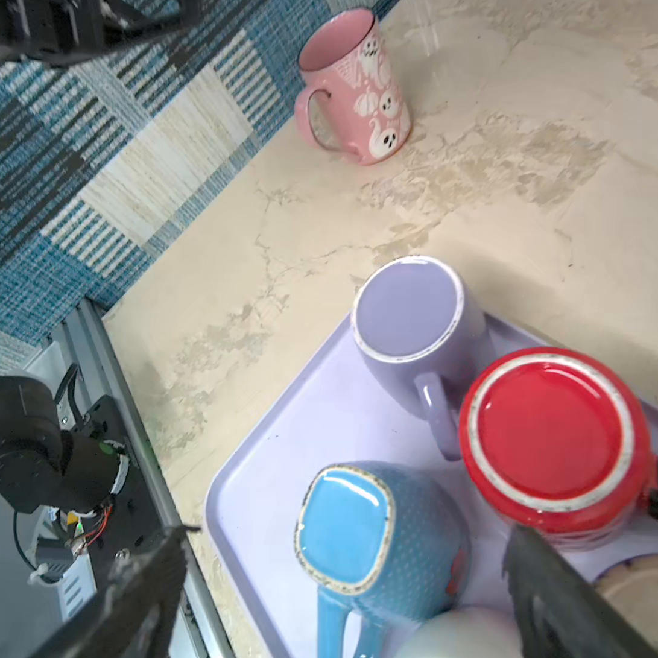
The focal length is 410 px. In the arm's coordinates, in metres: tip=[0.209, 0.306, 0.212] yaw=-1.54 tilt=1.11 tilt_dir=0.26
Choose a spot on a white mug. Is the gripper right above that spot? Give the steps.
White mug: pixel (463, 652)
Going straight down, the gripper lands at: (482, 589)
Error right in the image ≈ 0.003 m
Error up in the image ≈ -0.022 m
Image right, in the arm's axes = (cos(yaw), sin(yaw)) = (cos(-1.54), sin(-1.54)) = (0.031, -1.000)
Image up, in the arm's axes = (-sin(yaw), cos(yaw)) = (1.000, 0.031)
Move = error right × image right + error up × image up = 0.003 × (0.031, -1.000) + (-0.022) × (1.000, 0.031) = (-0.022, -0.004) m
Goal = tip + move = (0.209, 0.306) + (-0.022, -0.004) = (0.187, 0.302) m
Length of the move = √((-0.022)² + (-0.004)²) = 0.022 m
Lined up (within 0.02 m)? 0.022 ≥ 0.02, so no
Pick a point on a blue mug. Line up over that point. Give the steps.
Blue mug: pixel (382, 534)
Going straight down, the gripper lands at: (482, 589)
Error right in the image ≈ -0.023 m
Error up in the image ≈ 0.018 m
Image right, in the arm's axes = (cos(yaw), sin(yaw)) = (cos(-1.54), sin(-1.54)) = (0.031, -1.000)
Image up, in the arm's axes = (-sin(yaw), cos(yaw)) = (1.000, 0.031)
Move = error right × image right + error up × image up = -0.023 × (0.031, -1.000) + 0.018 × (1.000, 0.031) = (0.017, 0.024) m
Goal = tip + move = (0.209, 0.306) + (0.017, 0.024) = (0.226, 0.330) m
Length of the move = √(0.017² + 0.024²) = 0.029 m
Lined up before moving (within 0.02 m)? 0.029 ≥ 0.02, so no
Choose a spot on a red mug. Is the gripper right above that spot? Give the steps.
Red mug: pixel (564, 467)
Going straight down, the gripper lands at: (482, 589)
Error right in the image ≈ 0.057 m
Error up in the image ≈ 0.039 m
Image right, in the arm's axes = (cos(yaw), sin(yaw)) = (cos(-1.54), sin(-1.54)) = (0.031, -1.000)
Image up, in the arm's axes = (-sin(yaw), cos(yaw)) = (1.000, 0.031)
Move = error right × image right + error up × image up = 0.057 × (0.031, -1.000) + 0.039 × (1.000, 0.031) = (0.041, -0.056) m
Goal = tip + move = (0.209, 0.306) + (0.041, -0.056) = (0.250, 0.250) m
Length of the move = √(0.041² + (-0.056)²) = 0.069 m
Lined up (within 0.02 m)? 0.069 ≥ 0.02, so no
